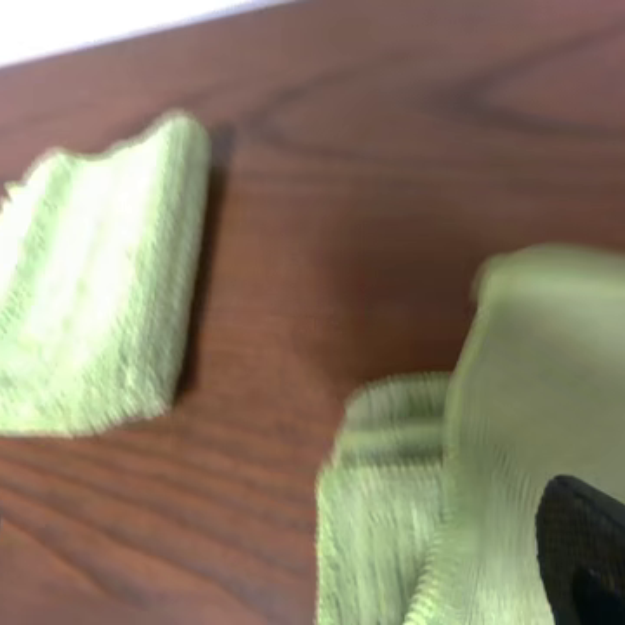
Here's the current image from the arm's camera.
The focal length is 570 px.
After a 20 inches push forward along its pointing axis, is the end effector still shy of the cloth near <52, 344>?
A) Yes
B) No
B
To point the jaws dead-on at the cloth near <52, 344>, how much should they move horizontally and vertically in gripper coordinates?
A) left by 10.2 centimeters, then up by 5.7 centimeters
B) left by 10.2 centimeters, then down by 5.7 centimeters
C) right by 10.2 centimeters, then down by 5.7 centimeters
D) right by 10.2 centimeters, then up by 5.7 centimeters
B
